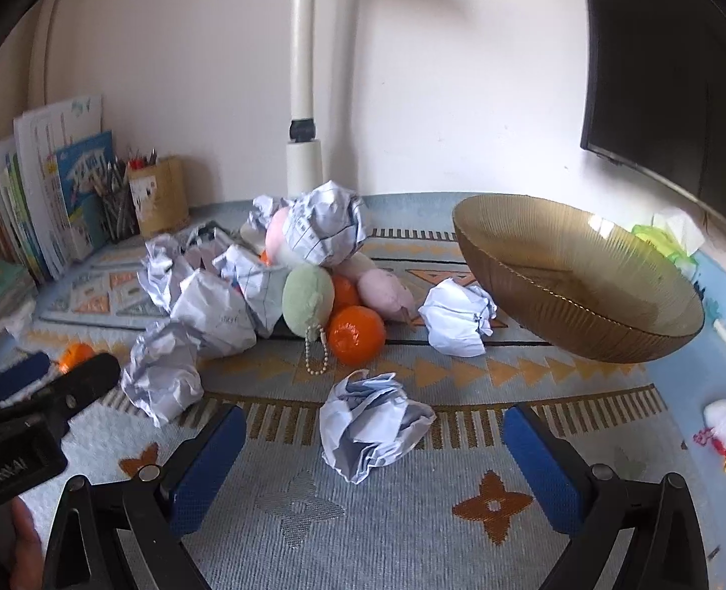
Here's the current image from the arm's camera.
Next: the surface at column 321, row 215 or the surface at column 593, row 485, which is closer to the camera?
surface at column 593, row 485
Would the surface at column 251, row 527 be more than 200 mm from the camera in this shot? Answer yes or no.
no
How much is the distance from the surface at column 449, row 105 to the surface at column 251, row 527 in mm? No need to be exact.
489
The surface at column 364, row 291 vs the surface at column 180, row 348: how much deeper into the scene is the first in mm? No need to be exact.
57
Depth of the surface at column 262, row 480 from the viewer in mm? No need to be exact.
132
